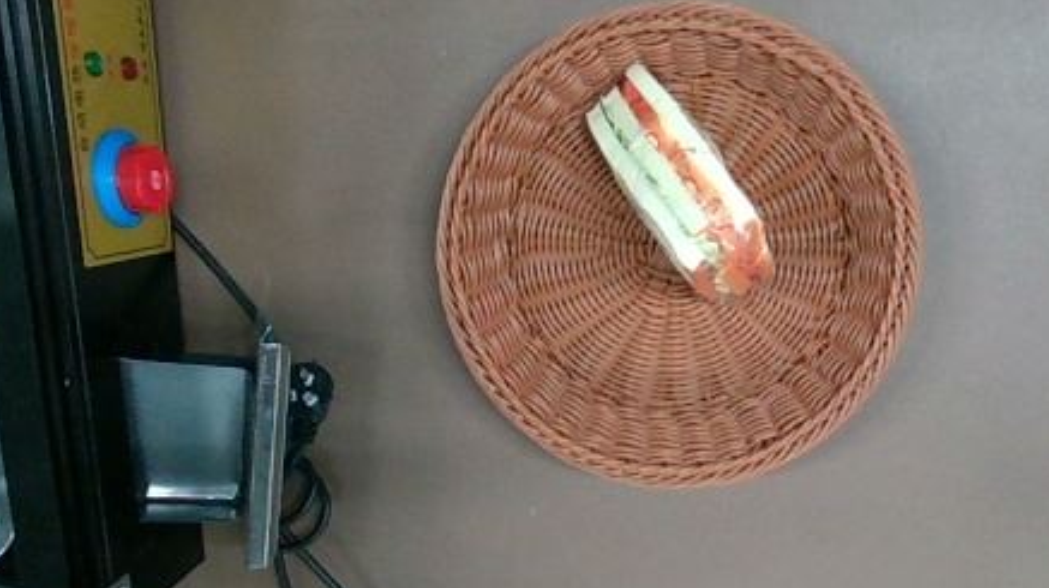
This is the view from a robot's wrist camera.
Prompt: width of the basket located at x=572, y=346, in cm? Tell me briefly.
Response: Looks like 29.3 centimetres.

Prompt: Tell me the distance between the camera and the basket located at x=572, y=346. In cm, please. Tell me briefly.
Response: 62.5 centimetres.

